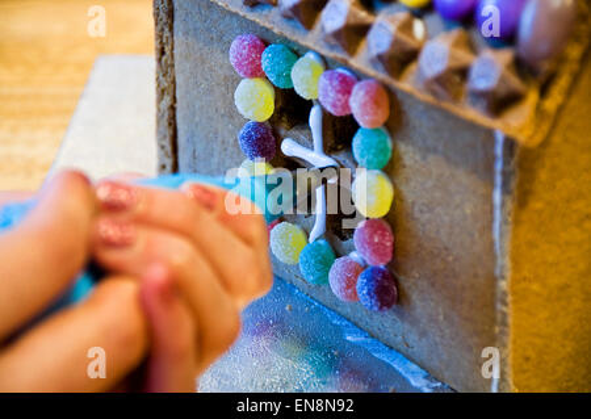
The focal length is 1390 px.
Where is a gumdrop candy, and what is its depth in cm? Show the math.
Location: (369, 104)
Endpoints: (364, 80), (376, 126)
Span in pixels = sqrt((376 - 364)**2 + (126 - 80)**2) = 48 px
True span ~ 1.4 cm
Distance from the camera = focal length * true span / span in pixels = 1390 * 1.4 / 48 = 40.5 cm
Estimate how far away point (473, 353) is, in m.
0.415
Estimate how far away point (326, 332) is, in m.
0.460
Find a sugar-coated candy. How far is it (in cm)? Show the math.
Location: (336, 91)
Endpoints: (335, 116), (338, 68)
Span in pixels = sqrt((338 - 335)**2 + (116 - 68)**2) = 48 px
True span ~ 1.4 cm
Distance from the camera = focal length * true span / span in pixels = 1390 * 1.4 / 48 = 40.5 cm
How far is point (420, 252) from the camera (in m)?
0.419
